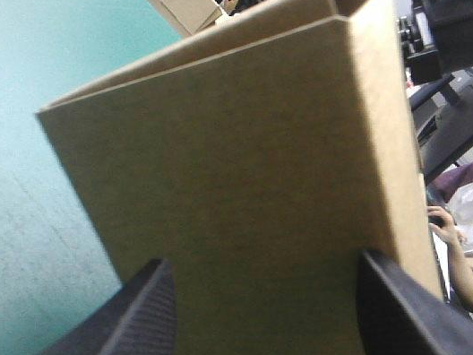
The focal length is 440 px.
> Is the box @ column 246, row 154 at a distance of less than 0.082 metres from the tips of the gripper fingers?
Yes
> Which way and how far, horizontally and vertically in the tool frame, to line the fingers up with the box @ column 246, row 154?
Left 0.005 metres; up 0.035 metres
